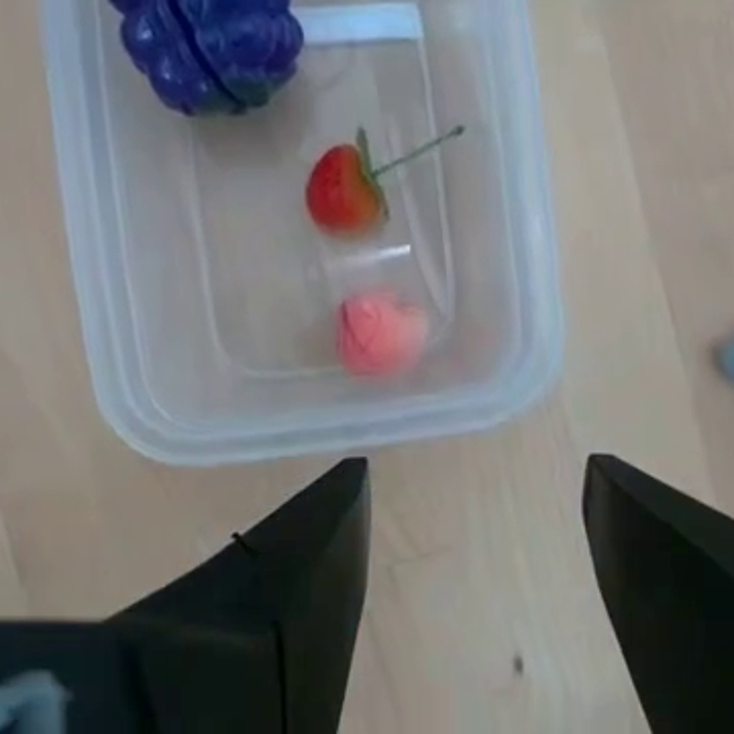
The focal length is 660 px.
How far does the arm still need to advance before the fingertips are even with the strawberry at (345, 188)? 115 millimetres
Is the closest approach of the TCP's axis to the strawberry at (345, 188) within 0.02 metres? No
